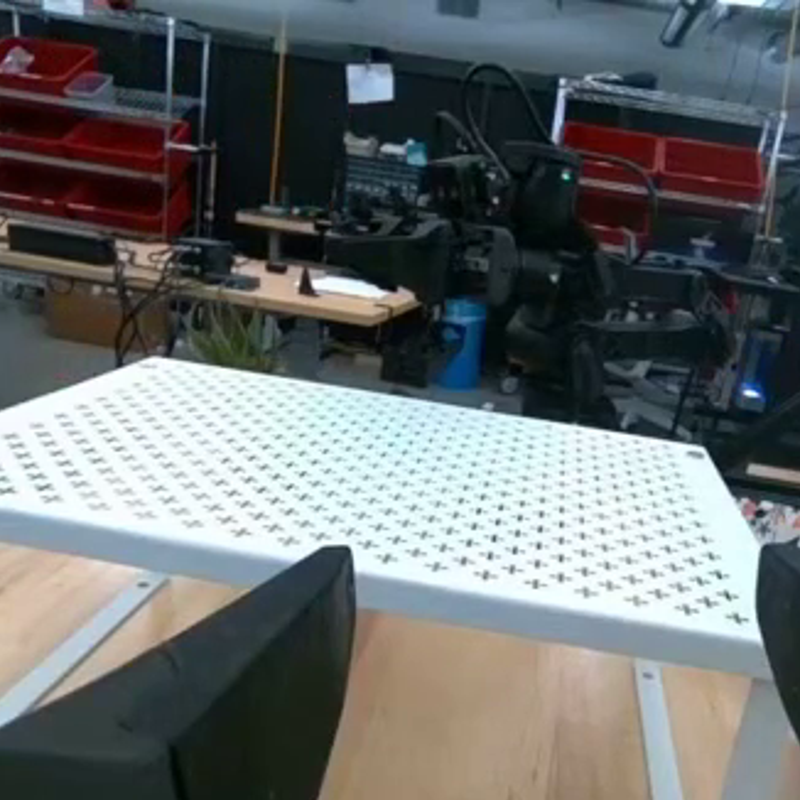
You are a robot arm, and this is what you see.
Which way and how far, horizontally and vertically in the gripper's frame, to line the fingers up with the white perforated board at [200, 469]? 0.120m to the left / 0.053m down
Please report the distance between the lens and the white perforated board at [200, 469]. approximately 0.297m
